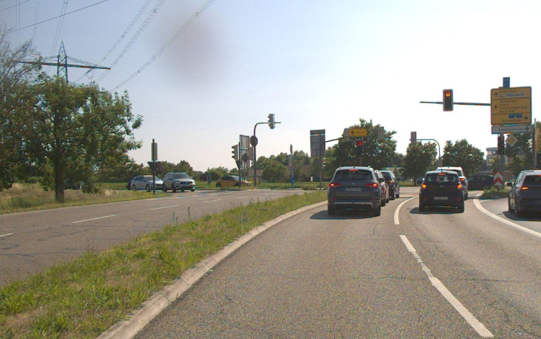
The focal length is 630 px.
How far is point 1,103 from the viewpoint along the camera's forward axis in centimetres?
2493

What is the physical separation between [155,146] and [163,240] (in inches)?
1213

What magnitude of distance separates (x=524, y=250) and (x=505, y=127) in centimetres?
2942

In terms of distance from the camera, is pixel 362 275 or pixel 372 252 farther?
pixel 372 252

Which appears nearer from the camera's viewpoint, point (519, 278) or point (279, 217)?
point (519, 278)

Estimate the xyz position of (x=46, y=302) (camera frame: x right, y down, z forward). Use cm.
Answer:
(-225, 127, 643)

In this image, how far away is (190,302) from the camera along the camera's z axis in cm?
711

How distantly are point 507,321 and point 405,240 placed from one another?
22.8ft

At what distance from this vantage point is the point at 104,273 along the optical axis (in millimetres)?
8016

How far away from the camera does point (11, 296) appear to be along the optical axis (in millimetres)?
6484

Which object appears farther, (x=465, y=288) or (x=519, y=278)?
(x=519, y=278)

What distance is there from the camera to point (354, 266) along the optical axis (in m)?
9.75

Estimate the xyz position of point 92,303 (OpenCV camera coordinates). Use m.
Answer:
(-1.76, 1.26, 6.31)

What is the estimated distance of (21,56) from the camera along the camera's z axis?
79.1 ft

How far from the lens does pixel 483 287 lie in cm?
800

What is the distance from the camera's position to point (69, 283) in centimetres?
724

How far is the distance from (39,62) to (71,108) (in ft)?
22.8

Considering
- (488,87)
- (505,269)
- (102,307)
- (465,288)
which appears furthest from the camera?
(488,87)

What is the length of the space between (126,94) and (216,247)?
72.0 feet

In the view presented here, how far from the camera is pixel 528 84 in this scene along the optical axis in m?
38.2

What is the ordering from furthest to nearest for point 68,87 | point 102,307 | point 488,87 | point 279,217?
point 488,87 > point 68,87 > point 279,217 > point 102,307

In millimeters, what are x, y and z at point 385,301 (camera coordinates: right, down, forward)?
(1335, 1455, 7223)

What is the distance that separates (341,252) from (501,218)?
9.81m
